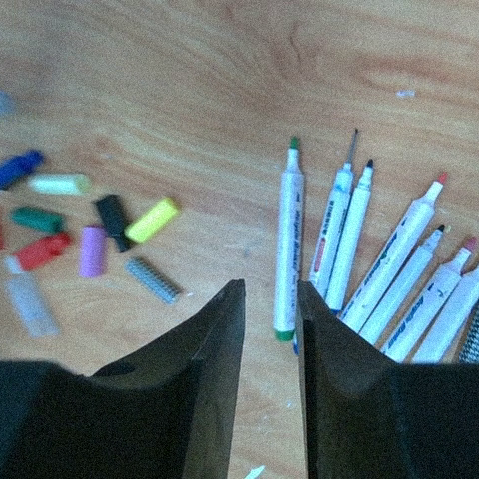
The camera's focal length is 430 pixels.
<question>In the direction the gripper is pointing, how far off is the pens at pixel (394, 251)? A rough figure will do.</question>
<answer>~2 in</answer>
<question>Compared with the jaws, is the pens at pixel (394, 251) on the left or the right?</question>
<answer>Right</answer>
